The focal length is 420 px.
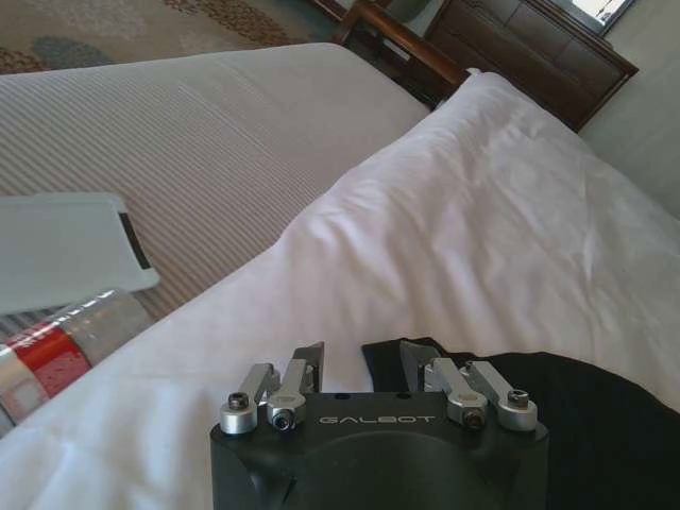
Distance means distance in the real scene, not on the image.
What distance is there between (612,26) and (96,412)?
3.360 meters

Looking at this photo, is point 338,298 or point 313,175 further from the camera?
point 313,175

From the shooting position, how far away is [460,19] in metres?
2.508

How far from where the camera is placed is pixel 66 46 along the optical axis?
1.401 m

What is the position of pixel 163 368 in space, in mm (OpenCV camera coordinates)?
(-93, 56, 218)

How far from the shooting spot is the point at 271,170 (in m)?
0.704

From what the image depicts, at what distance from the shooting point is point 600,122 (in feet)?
9.323

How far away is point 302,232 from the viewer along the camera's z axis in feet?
1.200

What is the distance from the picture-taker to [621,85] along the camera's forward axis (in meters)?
2.344

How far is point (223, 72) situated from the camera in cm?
85.0

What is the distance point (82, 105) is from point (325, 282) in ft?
1.661

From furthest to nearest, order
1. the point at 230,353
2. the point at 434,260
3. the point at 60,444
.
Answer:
1. the point at 434,260
2. the point at 230,353
3. the point at 60,444

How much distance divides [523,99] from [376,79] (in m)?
0.442

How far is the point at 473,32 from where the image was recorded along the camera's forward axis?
2508 mm

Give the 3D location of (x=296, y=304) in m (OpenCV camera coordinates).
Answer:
(-0.029, 0.029, 0.276)

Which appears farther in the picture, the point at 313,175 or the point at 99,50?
the point at 99,50

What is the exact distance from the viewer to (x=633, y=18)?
253.8cm

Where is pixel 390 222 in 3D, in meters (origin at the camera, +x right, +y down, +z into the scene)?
(0.048, -0.037, 0.406)

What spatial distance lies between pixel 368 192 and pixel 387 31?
1163 mm

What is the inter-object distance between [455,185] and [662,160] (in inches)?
121.16

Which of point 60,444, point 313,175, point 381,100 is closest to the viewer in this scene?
point 60,444

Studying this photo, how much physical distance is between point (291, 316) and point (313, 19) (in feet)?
10.644

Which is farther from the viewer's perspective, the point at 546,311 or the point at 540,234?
the point at 540,234
